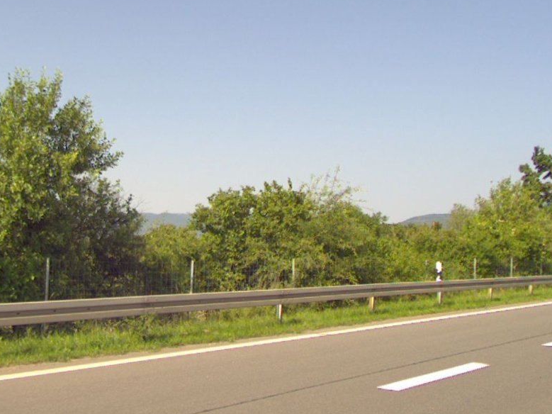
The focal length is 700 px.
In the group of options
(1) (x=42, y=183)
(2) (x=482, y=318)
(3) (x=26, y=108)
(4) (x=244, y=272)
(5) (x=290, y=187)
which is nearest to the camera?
(1) (x=42, y=183)

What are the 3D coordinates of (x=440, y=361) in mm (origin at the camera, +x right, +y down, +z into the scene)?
(2226, 2085, 10498)

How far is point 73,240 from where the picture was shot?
15.2 m

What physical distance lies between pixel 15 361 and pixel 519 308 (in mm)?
16910

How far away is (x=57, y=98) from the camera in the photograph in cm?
1333

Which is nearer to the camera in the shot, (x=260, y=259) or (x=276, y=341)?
(x=276, y=341)

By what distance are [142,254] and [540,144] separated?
1517 inches

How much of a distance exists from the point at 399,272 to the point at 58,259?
13.4 m

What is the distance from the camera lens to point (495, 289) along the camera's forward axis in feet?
96.6

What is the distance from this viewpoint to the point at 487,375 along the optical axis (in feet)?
31.3

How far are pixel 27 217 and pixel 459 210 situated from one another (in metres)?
77.6

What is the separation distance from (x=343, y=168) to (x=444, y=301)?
15.6 feet

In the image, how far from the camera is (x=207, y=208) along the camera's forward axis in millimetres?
21249

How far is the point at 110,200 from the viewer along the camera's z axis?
1574 cm

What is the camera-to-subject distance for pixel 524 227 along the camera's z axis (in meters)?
34.4

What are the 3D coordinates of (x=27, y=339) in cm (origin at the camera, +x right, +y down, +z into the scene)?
(-405, 210, 1100)

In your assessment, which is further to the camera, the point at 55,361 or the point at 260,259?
the point at 260,259

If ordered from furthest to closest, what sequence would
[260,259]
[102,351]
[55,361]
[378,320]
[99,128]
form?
[260,259], [378,320], [99,128], [102,351], [55,361]

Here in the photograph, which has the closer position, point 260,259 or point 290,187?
point 260,259

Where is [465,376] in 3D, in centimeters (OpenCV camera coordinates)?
(227, 203, 930)

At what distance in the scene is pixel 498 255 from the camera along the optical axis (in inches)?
1248

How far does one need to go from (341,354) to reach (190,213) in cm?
1080

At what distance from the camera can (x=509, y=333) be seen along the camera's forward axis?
1460cm
